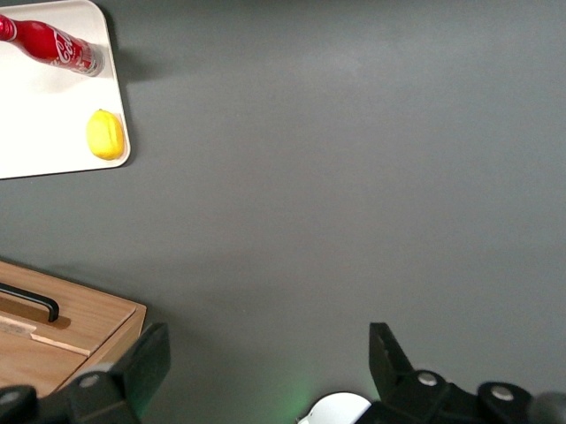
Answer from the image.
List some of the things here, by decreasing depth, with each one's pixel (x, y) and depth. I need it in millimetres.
white tray: [45, 110]; 580 mm
yellow fruit: [104, 132]; 557 mm
wooden drawer box: [92, 327]; 557 mm
red Coca-Cola bottle: [45, 43]; 448 mm

